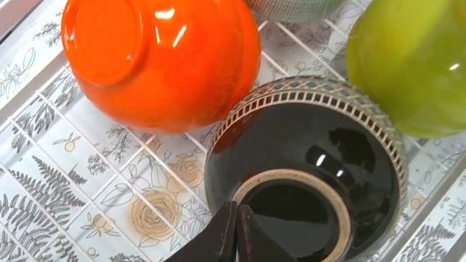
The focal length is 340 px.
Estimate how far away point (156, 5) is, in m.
0.171
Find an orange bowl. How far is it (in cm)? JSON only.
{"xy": [162, 39], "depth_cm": 17.2}
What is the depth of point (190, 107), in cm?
19.9
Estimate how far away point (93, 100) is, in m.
0.202
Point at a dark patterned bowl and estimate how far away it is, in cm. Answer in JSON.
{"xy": [308, 153], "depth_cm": 14.3}
